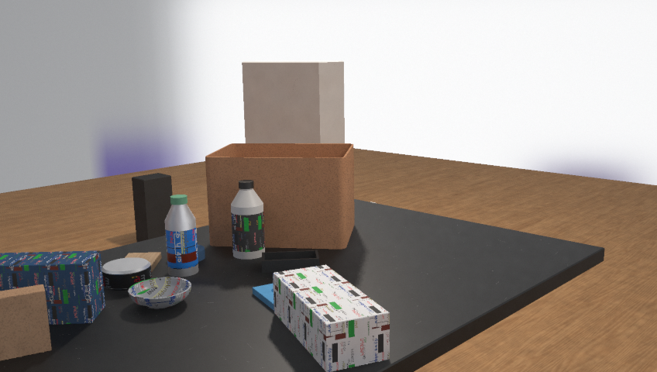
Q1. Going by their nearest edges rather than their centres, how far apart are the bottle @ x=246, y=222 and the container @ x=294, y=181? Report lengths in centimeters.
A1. 1.7 centimeters

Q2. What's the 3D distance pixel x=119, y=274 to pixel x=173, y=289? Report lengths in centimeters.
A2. 10.0 centimeters

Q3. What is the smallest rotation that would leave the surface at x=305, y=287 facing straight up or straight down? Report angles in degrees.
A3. 0°

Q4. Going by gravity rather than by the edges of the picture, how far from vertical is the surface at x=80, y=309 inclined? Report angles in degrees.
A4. 0°

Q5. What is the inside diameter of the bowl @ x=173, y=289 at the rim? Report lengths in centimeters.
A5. 9.4 centimeters

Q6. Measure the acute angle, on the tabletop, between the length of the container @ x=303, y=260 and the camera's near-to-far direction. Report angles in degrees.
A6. 85°

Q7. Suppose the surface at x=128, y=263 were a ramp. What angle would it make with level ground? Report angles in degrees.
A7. 0°

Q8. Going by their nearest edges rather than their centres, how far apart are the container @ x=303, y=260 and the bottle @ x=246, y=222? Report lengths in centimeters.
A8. 3.7 centimeters

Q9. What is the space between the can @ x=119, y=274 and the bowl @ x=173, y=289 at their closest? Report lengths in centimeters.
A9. 3.6 centimeters

